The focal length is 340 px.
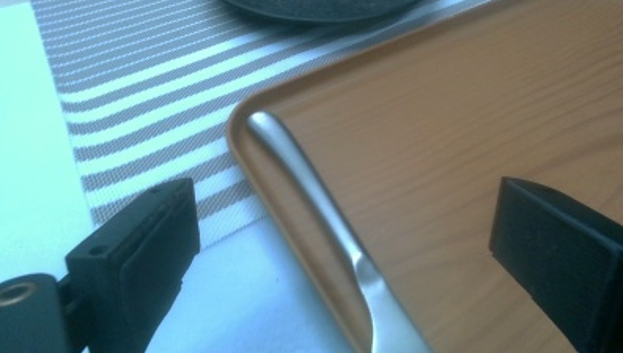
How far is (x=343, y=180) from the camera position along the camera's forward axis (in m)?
0.181

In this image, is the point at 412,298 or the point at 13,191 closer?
the point at 412,298

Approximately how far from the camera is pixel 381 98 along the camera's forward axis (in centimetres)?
21.5

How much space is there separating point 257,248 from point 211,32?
18.5 cm

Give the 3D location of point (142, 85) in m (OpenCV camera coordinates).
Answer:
(-0.113, -0.061, 0.226)

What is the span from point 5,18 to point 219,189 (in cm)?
26.2

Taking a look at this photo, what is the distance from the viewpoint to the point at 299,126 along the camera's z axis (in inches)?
7.91

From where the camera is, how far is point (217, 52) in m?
0.247

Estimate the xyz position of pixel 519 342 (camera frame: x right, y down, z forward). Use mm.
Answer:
(84, 67, 138)

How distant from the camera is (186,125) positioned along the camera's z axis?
0.206 m

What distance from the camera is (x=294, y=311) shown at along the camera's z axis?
5.74 inches

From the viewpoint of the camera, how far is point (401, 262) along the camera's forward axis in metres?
0.156

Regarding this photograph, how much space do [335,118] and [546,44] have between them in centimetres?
17.9

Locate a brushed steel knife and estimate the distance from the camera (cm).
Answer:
(323, 211), 16.6 cm

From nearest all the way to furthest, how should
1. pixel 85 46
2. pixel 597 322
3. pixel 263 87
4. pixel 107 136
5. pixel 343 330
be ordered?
pixel 597 322 < pixel 343 330 < pixel 107 136 < pixel 263 87 < pixel 85 46

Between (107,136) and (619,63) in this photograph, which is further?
(619,63)

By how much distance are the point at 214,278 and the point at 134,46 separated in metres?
0.195

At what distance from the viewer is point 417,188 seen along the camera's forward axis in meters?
0.178
